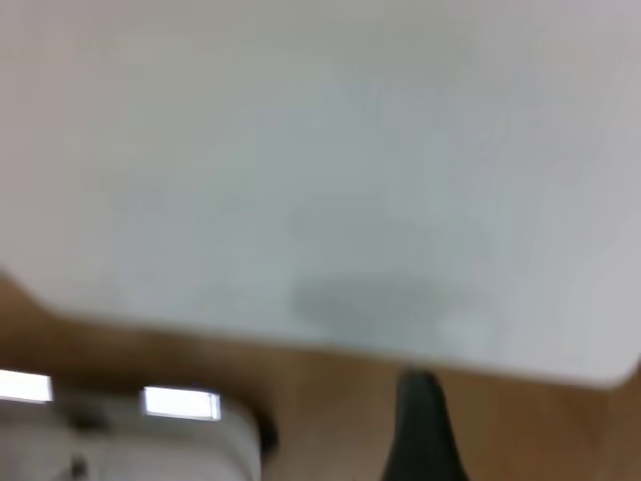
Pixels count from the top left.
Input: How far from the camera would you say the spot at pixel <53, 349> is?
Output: 0.402 m
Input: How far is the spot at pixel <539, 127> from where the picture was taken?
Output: 0.431 m
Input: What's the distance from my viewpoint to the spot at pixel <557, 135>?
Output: 0.432 m
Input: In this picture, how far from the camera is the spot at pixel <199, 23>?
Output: 0.411 m
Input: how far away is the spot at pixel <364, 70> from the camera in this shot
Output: 0.421 m
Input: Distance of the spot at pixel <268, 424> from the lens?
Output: 0.412 m
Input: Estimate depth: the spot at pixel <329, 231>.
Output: 0.419 m
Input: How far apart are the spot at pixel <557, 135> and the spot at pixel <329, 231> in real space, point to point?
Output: 0.175 m
